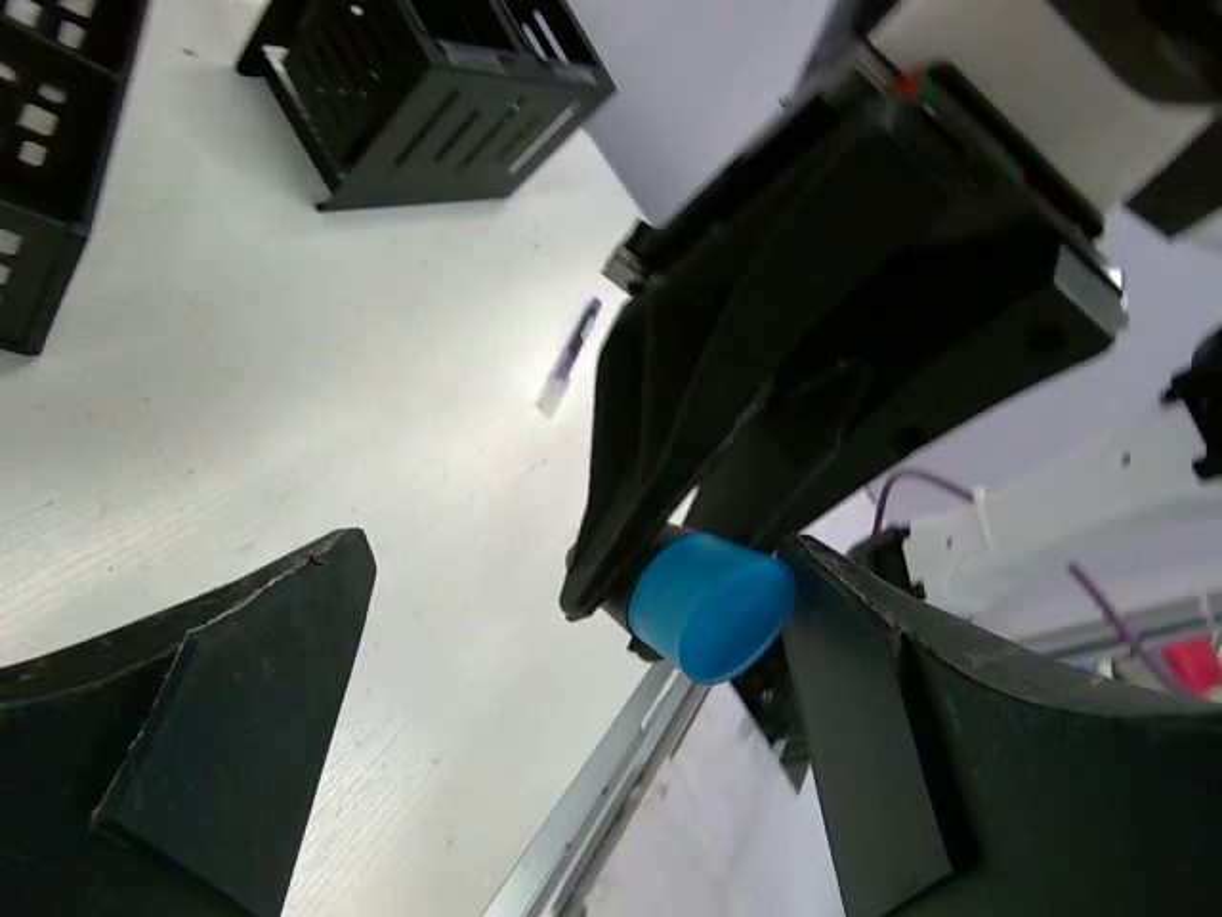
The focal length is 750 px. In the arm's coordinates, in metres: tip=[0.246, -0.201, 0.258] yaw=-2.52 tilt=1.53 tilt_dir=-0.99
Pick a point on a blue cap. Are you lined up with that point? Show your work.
Blue cap: pixel (711, 602)
Where the gripper would land if lowered straight down: (173, 775)
Gap right in the image ≈ 0.014 m
Gap up in the image ≈ -0.015 m (measured parallel to the ground, though from here the point appears above the landing spot)
Image right, in the arm's axes = (cos(yaw), sin(yaw)) = (cos(-2.52), sin(-2.52)) = (-0.813, -0.582)
Image up, in the arm's axes = (-sin(yaw), cos(yaw)) = (0.582, -0.813)
Move = gap right * image right + gap up * image up = 0.014 * (-0.813, -0.582) + (-0.015) * (0.582, -0.813) = (-0.020, 0.004) m
Goal = tip + move = (0.246, -0.201) + (-0.020, 0.004) = (0.226, -0.197) m
Distance to move = sqrt((-0.020)^2 + 0.004^2) = 0.02040 m
Lined up (within 0.02 m)? 0.02040 >= 0.02, so no
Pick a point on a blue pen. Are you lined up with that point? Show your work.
Blue pen: pixel (558, 381)
Where the gripper would land if lowered straight down: (173, 775)
Gap right in the image ≈ 0.174 m
Gap up in the image ≈ 0.310 m
Image right, in the arm's axes = (cos(yaw), sin(yaw)) = (cos(-2.52), sin(-2.52)) = (-0.813, -0.582)
Image up, in the arm's axes = (-sin(yaw), cos(yaw)) = (0.582, -0.813)
Move = gap right * image right + gap up * image up = 0.174 * (-0.813, -0.582) + 0.310 * (0.582, -0.813) = (0.039, -0.353) m
Goal = tip + move = (0.246, -0.201) + (0.039, -0.353) = (0.285, -0.554) m
Distance to move = sqrt(0.039^2 + (-0.353)^2) = 0.355 m
Lined up (within 0.02 m)? 0.355 >= 0.02, so no
